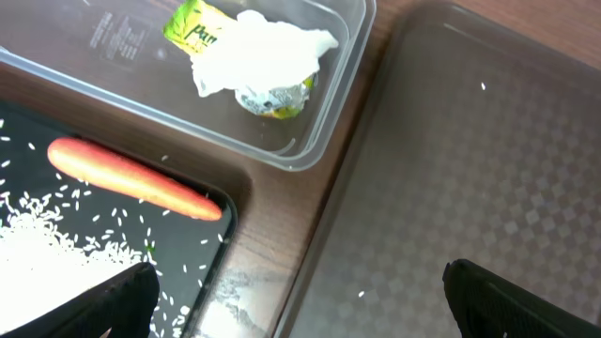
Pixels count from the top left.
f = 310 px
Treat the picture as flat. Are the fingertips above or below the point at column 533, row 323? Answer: Above.
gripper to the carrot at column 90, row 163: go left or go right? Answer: Left.
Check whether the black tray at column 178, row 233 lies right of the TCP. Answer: No.
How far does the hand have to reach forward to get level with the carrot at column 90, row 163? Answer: Approximately 13.7cm.
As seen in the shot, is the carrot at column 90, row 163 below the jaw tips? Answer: No.
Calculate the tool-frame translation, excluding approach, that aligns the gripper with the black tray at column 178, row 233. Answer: Left: 10.4cm and down: 8.9cm.
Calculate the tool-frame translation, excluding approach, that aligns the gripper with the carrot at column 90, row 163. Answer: Left: 16.1cm and down: 2.5cm.
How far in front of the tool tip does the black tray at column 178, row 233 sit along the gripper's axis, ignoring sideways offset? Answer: Approximately 13.6cm.
